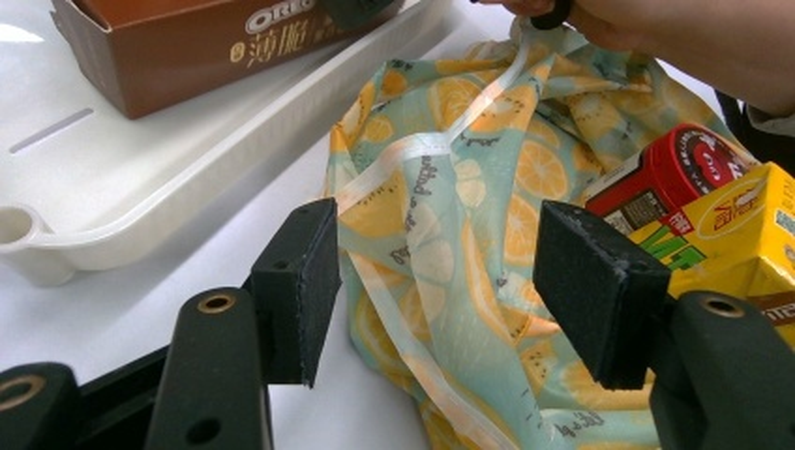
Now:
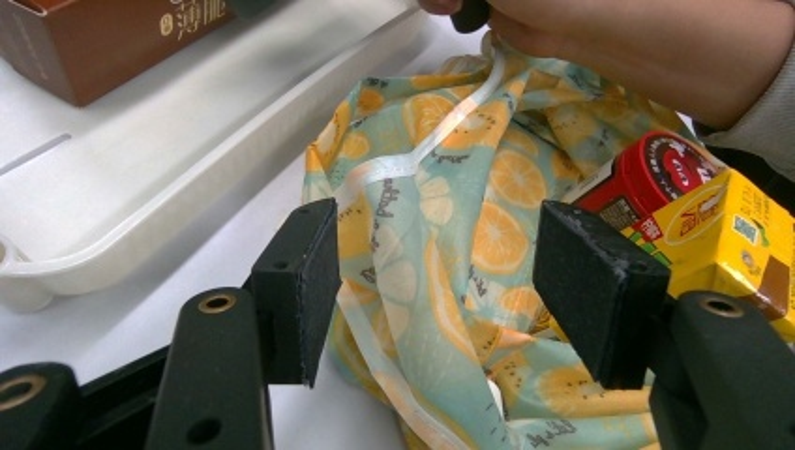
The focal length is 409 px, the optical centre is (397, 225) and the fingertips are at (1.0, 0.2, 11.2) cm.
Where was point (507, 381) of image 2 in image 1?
[531, 371]
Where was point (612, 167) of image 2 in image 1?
[639, 160]
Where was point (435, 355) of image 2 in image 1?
[471, 337]
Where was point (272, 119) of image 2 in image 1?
[295, 100]
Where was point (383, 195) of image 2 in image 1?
[421, 173]
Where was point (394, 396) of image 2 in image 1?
[425, 380]
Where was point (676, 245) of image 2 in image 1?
[710, 239]
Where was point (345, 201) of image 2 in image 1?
[376, 180]
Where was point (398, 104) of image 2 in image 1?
[423, 87]
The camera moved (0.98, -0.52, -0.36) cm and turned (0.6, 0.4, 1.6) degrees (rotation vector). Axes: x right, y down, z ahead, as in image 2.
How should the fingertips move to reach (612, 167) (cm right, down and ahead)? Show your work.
In image 1: (639, 160)
Lens distortion: small
Corrected for the turn = (639, 160) rotated by (-0.6, -0.4, -1.6) degrees = (633, 158)
Shift in x = 633 - 612 = 21 px
Pixels from centre = 633 - 397 = 236 px
Depth = (focal length × move right - pixels from centre × move ahead) / shift = (409 × 0.98 - 236 × (-0.36)) / 21 = (400.82 - (-84.96)) / 21 = 485.78 / 21 = 23.1 cm
Right of the camera = (x - centre x) × depth / focal length = (612 - 397) × 23.1 / 409 = 12.1 cm
Down from the camera = (y - centre y) × depth / focal length = (167 - 225) × 23.1 / 409 = -3.3 cm
Offset = (right, down, depth) - fingertips = (12.1, -3.3, 23.1) - (1.0, 0.2, 11.2) = (11.1, -3.5, 11.9) cm
Between the fingers? no
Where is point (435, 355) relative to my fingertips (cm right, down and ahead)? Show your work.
In image 1: (471, 337)
Lens distortion: small
Corrected for the turn = (471, 337) rotated by (-0.6, -0.4, -1.6) degrees = (471, 339)
Shift in x = 471 - 435 = 36 px
Pixels from centre = 471 - 397 = 74 px
Depth = (focal length × move right - pixels from centre × move ahead) / shift = (409 × 0.98 - 74 × (-0.36)) / 36 = (400.82 - (-26.64)) / 36 = 427.46 / 36 = 11.9 cm
Right of the camera = (x - centre x) × depth / focal length = (435 - 397) × 11.9 / 409 = 1.1 cm
Down from the camera = (y - centre y) × depth / focal length = (355 - 225) × 11.9 / 409 = 3.8 cm
Offset = (right, down, depth) - fingertips = (1.1, 3.8, 11.9) - (1.0, 0.2, 11.2) = (0.1, 3.6, 0.7) cm
Between the fingers? no
